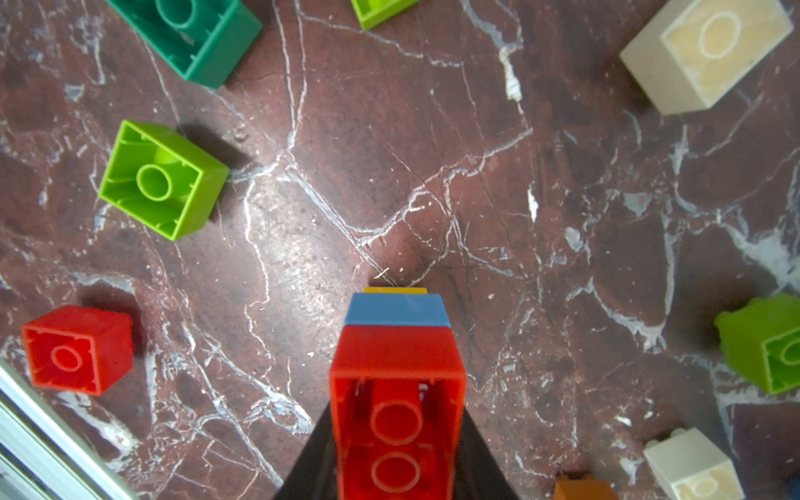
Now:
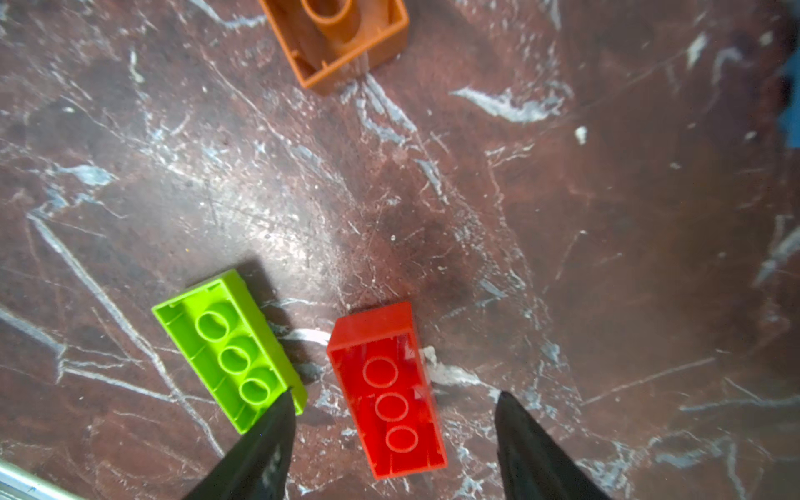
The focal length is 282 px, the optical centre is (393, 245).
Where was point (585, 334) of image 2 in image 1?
out of view
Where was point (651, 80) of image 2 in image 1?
out of view
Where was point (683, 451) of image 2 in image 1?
out of view
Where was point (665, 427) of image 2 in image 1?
out of view
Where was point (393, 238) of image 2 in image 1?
out of view
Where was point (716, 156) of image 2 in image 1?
out of view
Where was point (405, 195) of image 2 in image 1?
out of view
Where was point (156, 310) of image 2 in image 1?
out of view
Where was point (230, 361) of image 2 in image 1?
out of view
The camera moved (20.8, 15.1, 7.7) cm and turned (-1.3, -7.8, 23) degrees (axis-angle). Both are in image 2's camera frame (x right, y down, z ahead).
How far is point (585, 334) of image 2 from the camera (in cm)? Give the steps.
Match in image 1: out of view, so can't triangulate
Depth by eye ≈ 12.5 cm
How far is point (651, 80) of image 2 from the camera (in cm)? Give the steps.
Match in image 1: out of view, so can't triangulate
Depth by eye ≈ 9.5 cm
